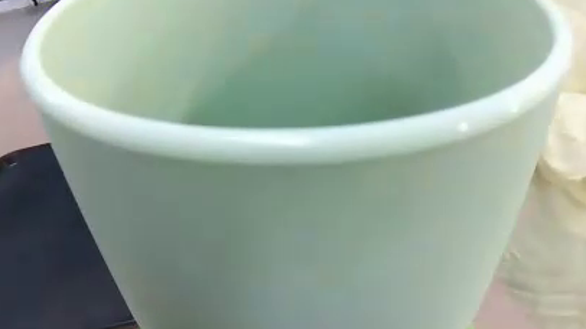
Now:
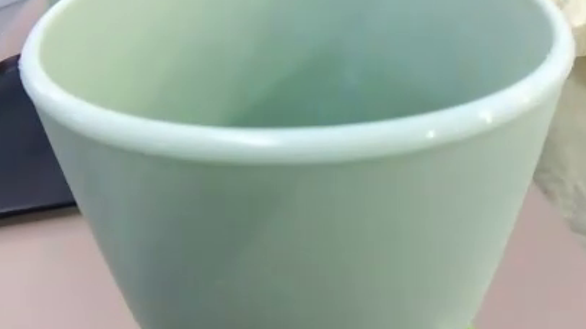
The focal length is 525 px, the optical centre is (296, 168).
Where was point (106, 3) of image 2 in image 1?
on the gripper
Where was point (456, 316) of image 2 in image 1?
on the gripper
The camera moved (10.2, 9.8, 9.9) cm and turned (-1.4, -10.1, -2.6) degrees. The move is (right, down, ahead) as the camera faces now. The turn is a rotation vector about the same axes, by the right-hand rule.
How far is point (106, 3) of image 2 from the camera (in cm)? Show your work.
Match in image 1: it moves with the camera, so can't triangulate
Estimated depth ≈ 9.3 cm
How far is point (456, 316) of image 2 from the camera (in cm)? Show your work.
Match in image 1: it moves with the camera, so can't triangulate
Estimated depth ≈ 8.3 cm
